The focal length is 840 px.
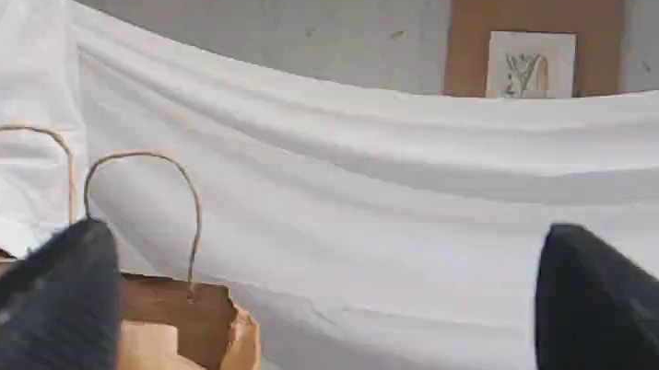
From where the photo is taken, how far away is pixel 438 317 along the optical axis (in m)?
1.22

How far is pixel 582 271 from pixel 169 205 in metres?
1.31

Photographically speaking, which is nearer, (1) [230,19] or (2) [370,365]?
(2) [370,365]

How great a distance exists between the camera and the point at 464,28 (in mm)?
3743

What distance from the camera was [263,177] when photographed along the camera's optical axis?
4.439 feet

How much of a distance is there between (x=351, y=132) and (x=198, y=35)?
312.1cm

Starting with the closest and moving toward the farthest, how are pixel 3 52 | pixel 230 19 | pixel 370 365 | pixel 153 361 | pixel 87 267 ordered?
pixel 87 267 → pixel 153 361 → pixel 3 52 → pixel 370 365 → pixel 230 19

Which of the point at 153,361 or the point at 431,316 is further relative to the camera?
the point at 431,316

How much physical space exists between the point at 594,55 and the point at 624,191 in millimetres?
2559

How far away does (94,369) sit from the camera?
0.366 ft

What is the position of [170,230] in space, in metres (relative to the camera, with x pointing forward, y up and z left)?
(1.381, -0.073, 0.258)

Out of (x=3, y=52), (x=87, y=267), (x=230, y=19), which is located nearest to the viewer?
(x=87, y=267)

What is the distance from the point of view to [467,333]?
1.20 meters

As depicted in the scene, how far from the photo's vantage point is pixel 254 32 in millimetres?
4139

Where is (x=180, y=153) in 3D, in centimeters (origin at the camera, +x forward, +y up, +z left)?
(139.2, 5.3, 24.8)

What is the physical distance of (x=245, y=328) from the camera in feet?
1.53

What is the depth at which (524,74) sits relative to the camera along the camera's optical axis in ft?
11.92

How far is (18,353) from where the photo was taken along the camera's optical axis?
8.7 centimetres

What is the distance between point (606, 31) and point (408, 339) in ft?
8.86

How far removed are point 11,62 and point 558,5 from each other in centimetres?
309.3

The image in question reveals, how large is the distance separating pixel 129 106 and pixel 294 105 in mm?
288

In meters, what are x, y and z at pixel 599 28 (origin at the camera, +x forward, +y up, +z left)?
(3.550, 0.674, -1.162)
